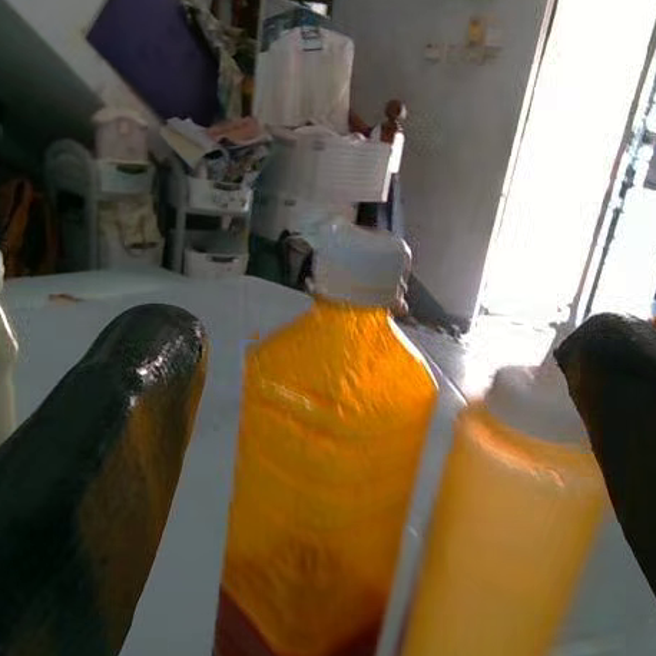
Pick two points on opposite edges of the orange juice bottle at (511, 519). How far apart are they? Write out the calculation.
Actual span ≈ 4.9 cm
Edge pixels: (437, 500), (592, 541)
Span in pixels = √((592 − 437)² + (541 − 500)²) = 160 px
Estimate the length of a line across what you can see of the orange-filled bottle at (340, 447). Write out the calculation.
Actual span ≈ 6.0 cm
Edge pixels: (239, 436), (418, 456)
Span in pixels = √((418 − 239)² + (456 − 436)²) = 180 px
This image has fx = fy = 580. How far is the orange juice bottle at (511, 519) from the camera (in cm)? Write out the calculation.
Distance from the camera = focal length × actual span / span in pixels = 580 × 4.9 / 160 = 17.8 cm
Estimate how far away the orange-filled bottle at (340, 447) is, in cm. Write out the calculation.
Distance from the camera = focal length × actual span / span in pixels = 580 × 6.0 / 180 = 19.3 cm
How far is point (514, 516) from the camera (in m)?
0.178
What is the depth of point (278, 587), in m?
0.191
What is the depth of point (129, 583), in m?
0.068
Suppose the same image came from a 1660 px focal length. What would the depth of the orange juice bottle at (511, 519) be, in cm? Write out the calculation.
Distance from the camera = focal length × actual span / span in pixels = 1660 × 4.9 / 160 = 50.8 cm
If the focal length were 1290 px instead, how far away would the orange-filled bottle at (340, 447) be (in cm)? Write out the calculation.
Distance from the camera = focal length × actual span / span in pixels = 1290 × 6.0 / 180 = 43.0 cm
